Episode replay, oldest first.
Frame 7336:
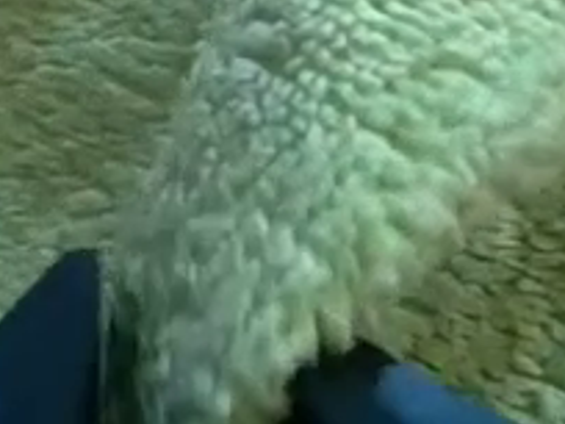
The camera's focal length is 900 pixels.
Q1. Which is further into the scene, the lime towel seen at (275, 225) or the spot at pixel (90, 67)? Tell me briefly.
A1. The spot at pixel (90, 67).

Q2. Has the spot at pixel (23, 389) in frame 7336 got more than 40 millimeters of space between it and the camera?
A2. yes

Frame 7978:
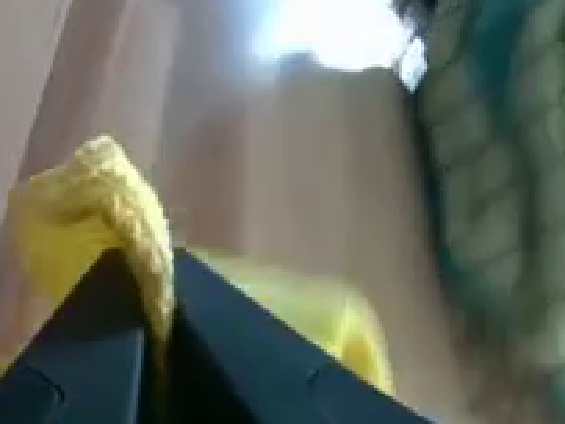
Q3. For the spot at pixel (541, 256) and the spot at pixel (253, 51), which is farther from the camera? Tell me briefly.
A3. The spot at pixel (541, 256) is more distant.

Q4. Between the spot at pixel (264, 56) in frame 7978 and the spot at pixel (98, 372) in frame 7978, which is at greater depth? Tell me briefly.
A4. Probably the spot at pixel (264, 56) in frame 7978.

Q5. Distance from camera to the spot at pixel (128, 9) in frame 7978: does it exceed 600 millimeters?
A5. no

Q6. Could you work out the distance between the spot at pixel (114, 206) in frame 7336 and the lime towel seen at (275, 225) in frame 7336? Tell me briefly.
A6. Just about 57 millimeters.

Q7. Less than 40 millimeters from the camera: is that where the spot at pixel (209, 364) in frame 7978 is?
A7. no

